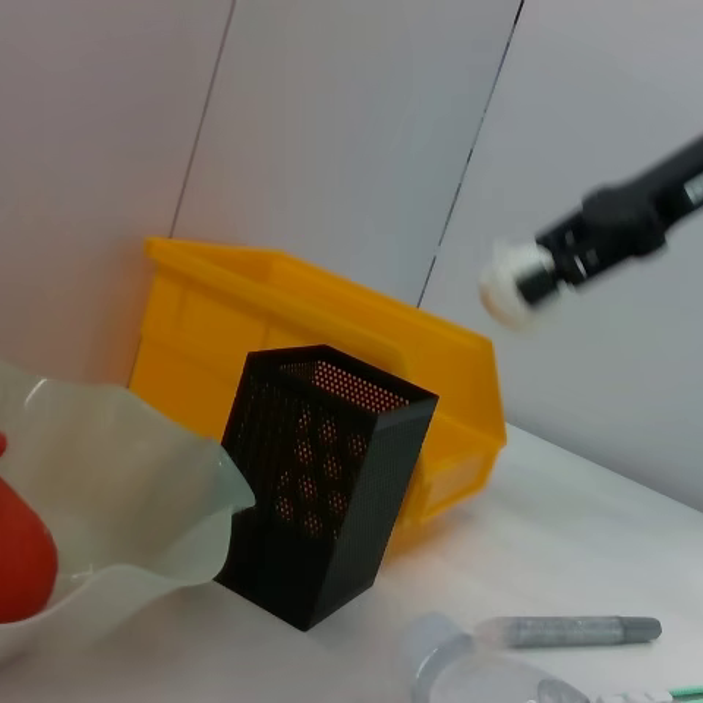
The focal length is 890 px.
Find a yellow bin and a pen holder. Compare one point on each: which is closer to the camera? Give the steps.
Yellow bin: at (271, 315), depth ≈ 50.7 cm
Pen holder: at (320, 500), depth ≈ 39.8 cm
Compare the depths: 39.8 < 50.7
Answer: pen holder
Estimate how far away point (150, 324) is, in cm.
53.8
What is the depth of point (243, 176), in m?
0.612
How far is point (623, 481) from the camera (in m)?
0.837
